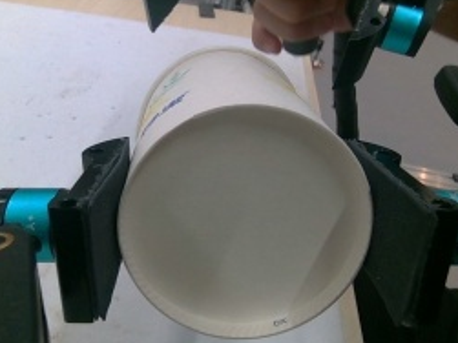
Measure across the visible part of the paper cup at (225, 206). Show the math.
Actual span ≈ 5.2 cm
Opposite edges: (136, 284), (322, 123)
Apparent span = √((322 − 136)² + (284 − 123)²) = 246 px
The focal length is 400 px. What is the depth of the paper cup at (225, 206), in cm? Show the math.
Distance from the camera = focal length × actual span ÷ apparent span = 400 × 5.2 ÷ 246 = 8.5 cm
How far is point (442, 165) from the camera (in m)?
1.316
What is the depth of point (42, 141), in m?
0.291
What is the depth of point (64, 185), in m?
0.262
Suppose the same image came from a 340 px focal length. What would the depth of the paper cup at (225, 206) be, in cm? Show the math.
Distance from the camera = focal length × actual span ÷ apparent span = 340 × 5.2 ÷ 246 = 7.2 cm
